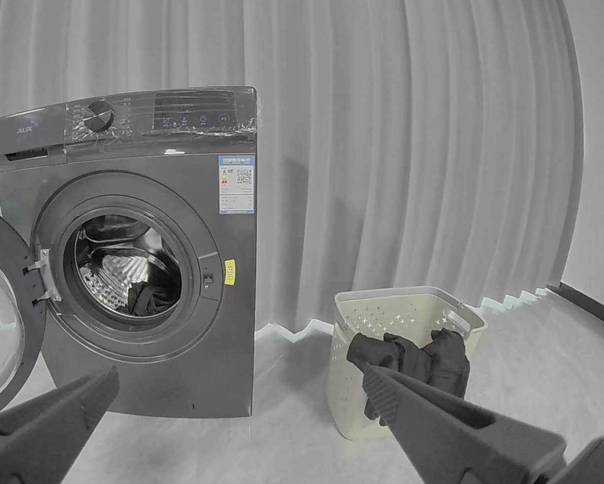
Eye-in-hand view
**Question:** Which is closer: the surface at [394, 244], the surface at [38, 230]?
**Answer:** I'd say the surface at [38, 230].

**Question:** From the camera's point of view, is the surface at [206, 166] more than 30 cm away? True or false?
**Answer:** True.

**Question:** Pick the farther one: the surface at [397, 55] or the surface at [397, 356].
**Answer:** That's the surface at [397, 55].

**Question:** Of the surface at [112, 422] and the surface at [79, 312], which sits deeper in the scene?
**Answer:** It would be the surface at [112, 422].

